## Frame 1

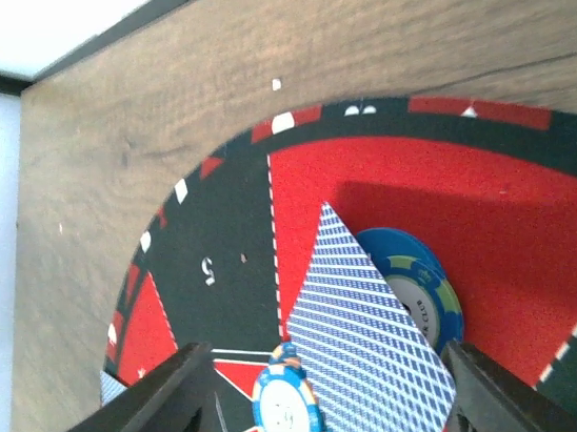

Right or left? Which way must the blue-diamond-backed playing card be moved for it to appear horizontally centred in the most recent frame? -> Left
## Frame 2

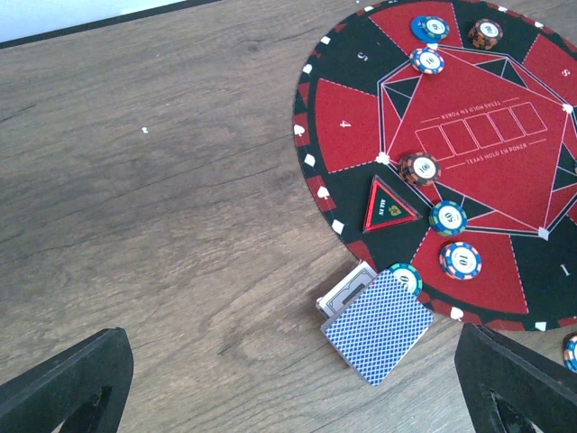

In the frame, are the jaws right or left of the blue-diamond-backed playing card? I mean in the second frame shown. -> Left
